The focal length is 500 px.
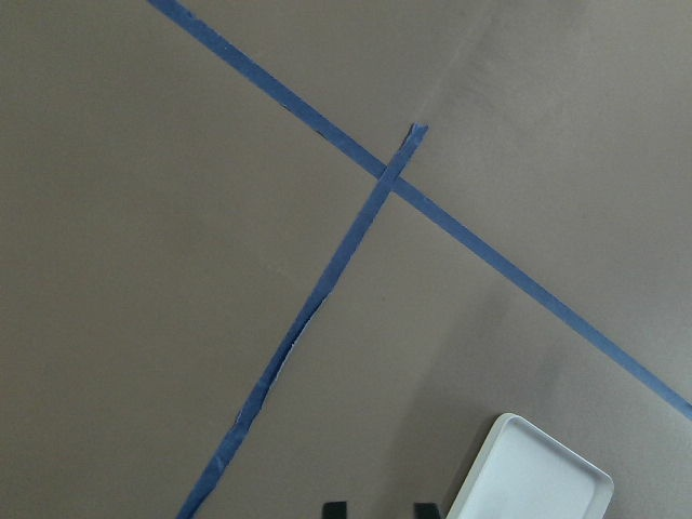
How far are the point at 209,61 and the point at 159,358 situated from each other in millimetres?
154

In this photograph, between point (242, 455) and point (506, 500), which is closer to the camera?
point (242, 455)

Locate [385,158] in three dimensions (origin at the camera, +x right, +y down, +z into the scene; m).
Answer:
(0.023, -0.061, 0.295)

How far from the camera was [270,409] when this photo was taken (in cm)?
27.0

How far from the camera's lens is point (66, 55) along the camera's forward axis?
23.8cm

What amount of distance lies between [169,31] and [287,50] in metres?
0.061

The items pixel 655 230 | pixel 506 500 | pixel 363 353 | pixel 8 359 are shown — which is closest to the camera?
pixel 8 359

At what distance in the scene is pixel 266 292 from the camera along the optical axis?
10.61 inches

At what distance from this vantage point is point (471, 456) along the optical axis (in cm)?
31.3

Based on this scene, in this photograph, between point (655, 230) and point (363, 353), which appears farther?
point (655, 230)

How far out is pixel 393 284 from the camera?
0.296m

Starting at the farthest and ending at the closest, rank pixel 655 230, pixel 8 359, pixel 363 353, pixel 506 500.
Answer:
pixel 655 230, pixel 506 500, pixel 363 353, pixel 8 359

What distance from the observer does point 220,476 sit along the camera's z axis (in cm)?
26.0

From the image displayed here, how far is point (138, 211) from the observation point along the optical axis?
24.8 cm

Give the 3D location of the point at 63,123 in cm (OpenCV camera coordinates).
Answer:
(-13.4, -6.6, 23.7)

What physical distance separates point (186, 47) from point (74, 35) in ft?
0.169

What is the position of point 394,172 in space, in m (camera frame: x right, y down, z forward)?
(0.028, -0.053, 0.297)

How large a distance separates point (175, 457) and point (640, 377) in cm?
32.1

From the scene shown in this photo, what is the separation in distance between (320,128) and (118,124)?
0.340 feet

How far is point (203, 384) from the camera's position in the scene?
0.845 feet

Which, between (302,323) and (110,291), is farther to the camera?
(302,323)

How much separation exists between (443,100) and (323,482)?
23.6 cm

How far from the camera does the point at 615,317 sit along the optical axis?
357mm
